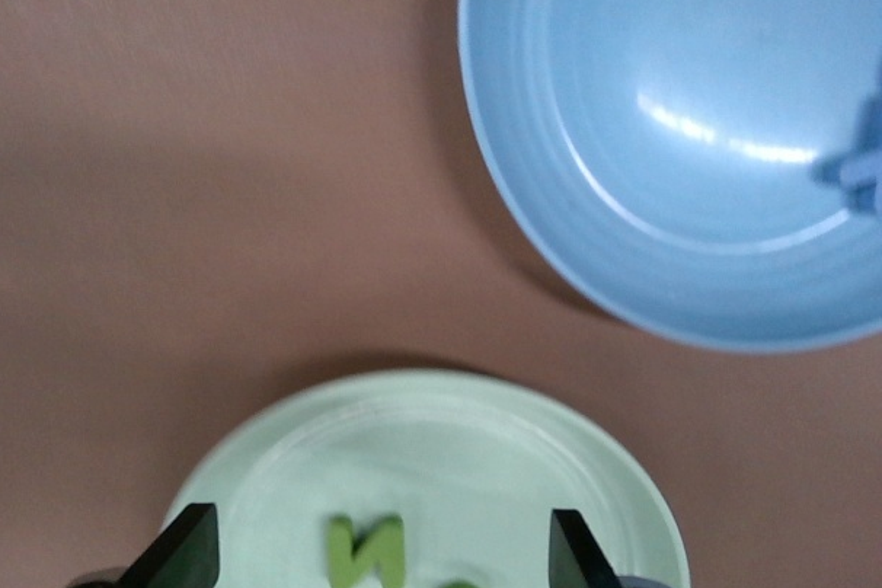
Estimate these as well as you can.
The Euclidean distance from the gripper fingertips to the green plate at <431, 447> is five centimetres.
